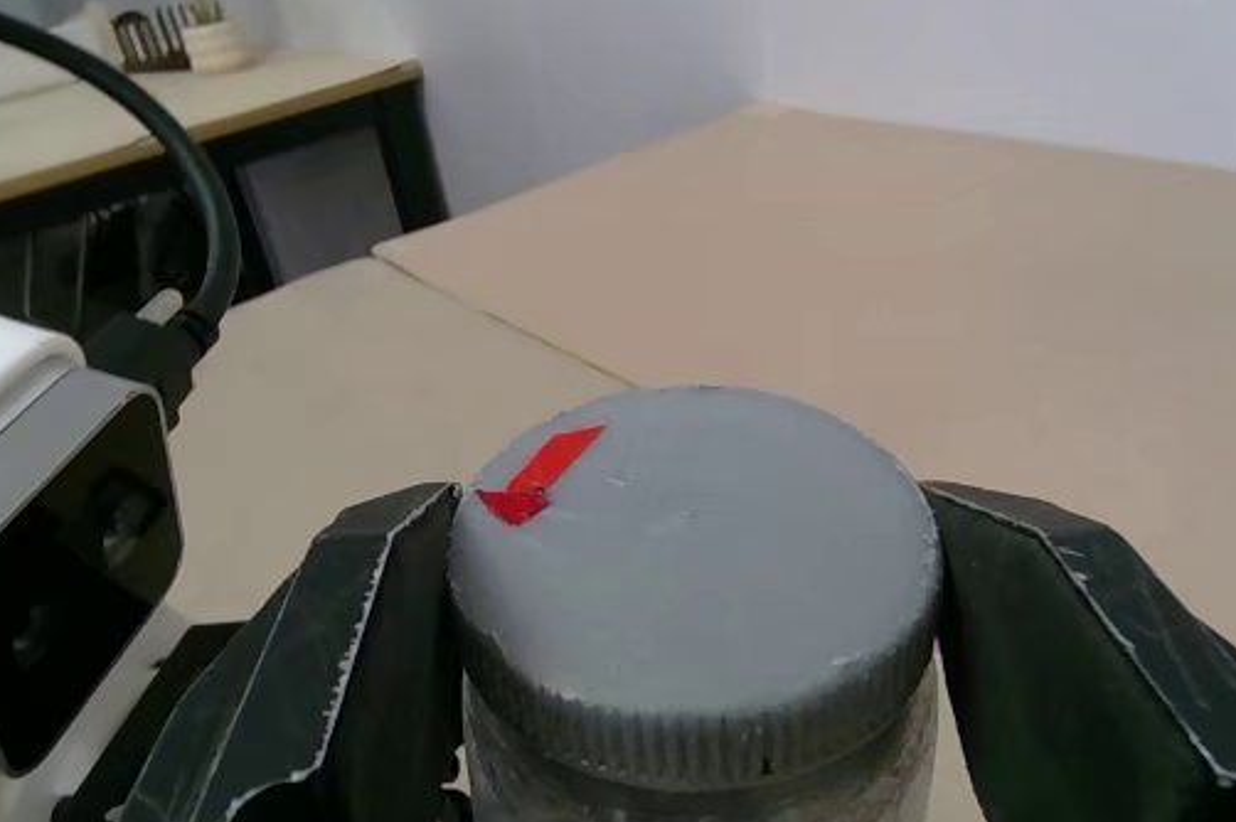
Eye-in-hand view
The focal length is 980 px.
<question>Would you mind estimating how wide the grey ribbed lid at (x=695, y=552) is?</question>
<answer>It's about 4.3 centimeters across.</answer>
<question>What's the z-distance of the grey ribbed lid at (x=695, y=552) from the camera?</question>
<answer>8.8 centimeters or so.</answer>
